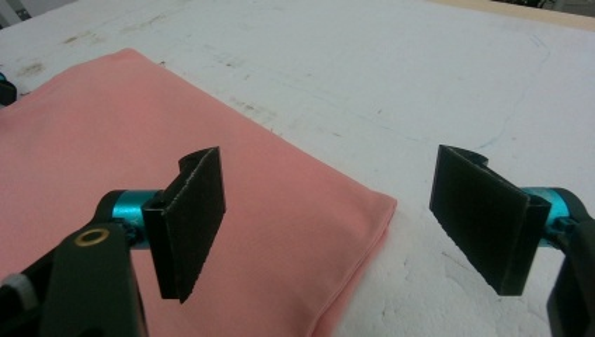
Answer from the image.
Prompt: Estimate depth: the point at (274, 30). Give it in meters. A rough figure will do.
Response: Looks like 0.33 meters.

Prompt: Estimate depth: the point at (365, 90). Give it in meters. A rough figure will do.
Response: Looks like 0.24 meters.

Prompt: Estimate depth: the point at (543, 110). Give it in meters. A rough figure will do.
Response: Looks like 0.21 meters.

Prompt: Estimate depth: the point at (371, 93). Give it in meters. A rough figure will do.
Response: Looks like 0.24 meters.

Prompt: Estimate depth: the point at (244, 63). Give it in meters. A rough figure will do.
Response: Looks like 0.29 meters.

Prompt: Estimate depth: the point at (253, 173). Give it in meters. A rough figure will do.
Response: Looks like 0.20 meters.

